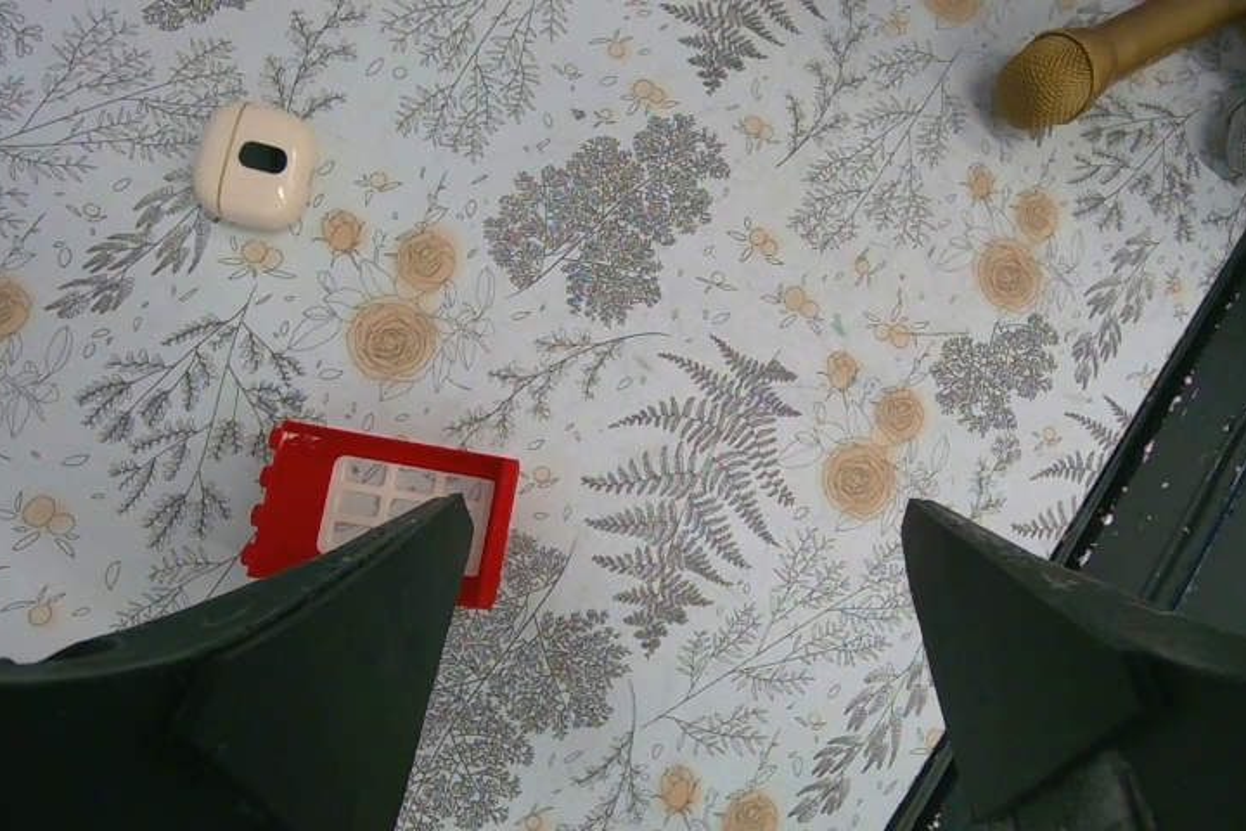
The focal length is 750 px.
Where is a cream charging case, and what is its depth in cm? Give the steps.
Location: (258, 146)
Opposite edges: (243, 223), (267, 108)
Size in pixels = √((267 - 243)² + (223 - 108)²) = 117 px
Physical size ≈ 5.1 cm
Depth = focal length · physical size / size in pixels = 750 · 5.1 / 117 = 32.7 cm
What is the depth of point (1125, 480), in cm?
41.7
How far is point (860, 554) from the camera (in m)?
0.380
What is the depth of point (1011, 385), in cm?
40.7
